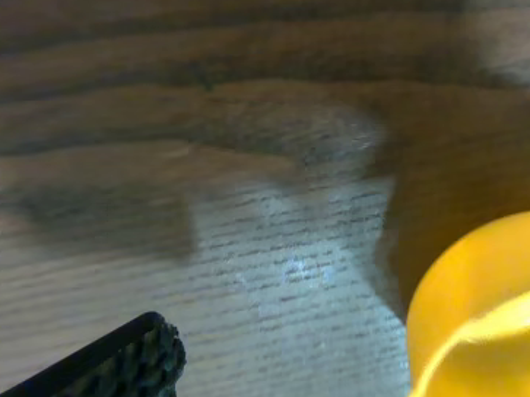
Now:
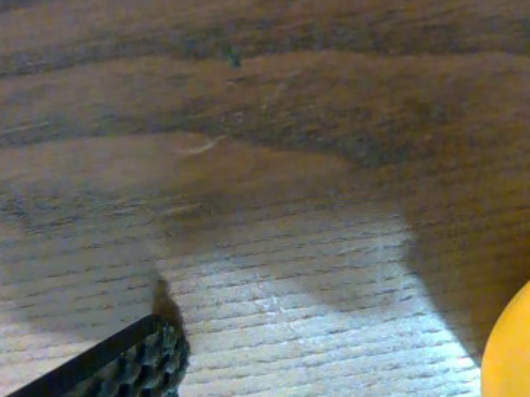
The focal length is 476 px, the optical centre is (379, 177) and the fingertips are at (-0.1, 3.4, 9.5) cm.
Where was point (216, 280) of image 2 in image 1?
[191, 258]
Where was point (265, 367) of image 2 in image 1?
[229, 332]
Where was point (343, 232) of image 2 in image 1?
[291, 216]
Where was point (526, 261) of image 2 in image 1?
[434, 236]
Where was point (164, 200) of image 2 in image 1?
[150, 194]
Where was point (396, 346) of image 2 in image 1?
[337, 310]
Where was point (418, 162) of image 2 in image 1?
[346, 160]
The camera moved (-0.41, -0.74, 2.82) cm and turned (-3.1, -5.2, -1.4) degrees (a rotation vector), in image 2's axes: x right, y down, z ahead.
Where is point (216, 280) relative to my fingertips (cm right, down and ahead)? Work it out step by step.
In image 1: (191, 258)
Lens distortion: small
With the camera's turn undone = (191, 258) rotated by (3.1, 5.2, 1.4) degrees = (239, 226)
Shift in y = 226 − 280 = -54 px
Pixels from centre = 226 − 177 = 49 px
Depth = (focal length × move down − pixels from centre × move ahead) ÷ shift = (476 × (-0.74) − 49 × 2.82) ÷ (-54) = (-352.24 − 138.18) ÷ (-54) = -490.42 ÷ (-54) = 9.1 cm
Right of the camera = (x − centre x) × depth ÷ focal length = (216 − 379) × 9.1 ÷ 476 = -3.1 cm
Down from the camera = (y − centre y) × depth ÷ focal length = (280 − 177) × 9.1 ÷ 476 = 2.0 cm
Offset = (right, down, depth) − fingertips = (-3.1, 2.0, 9.1) − (-0.1, 3.4, 9.5) = (-3.0, -1.4, -0.4) cm
Between the fingers? maybe
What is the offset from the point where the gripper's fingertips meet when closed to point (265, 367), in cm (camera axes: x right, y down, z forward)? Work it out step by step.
In image 1: (229, 332)
Lens distortion: small
With the camera's turn undone = (229, 332) rotated by (3.1, 5.2, 1.4) degrees = (274, 298)
Shift in y = 298 − 367 = -69 px
Pixels from centre = 298 − 177 = 121 px
Depth = (focal length × move down − pixels from centre × move ahead) ÷ shift = (476 × (-0.74) − 121 × 2.82) ÷ (-69) = (-352.24 − 341.22) ÷ (-69) = -693.46 ÷ (-69) = 10.1 cm
Right of the camera = (x − centre x) × depth ÷ focal length = (265 − 379) × 10.1 ÷ 476 = -2.4 cm
Down from the camera = (y − centre y) × depth ÷ focal length = (367 − 177) × 10.1 ÷ 476 = 4.0 cm
Offset = (right, down, depth) − fingertips = (-2.4, 4.0, 10.1) − (-0.1, 3.4, 9.5) = (-2.3, 0.6, 0.6) cm
Between the fingers? maybe
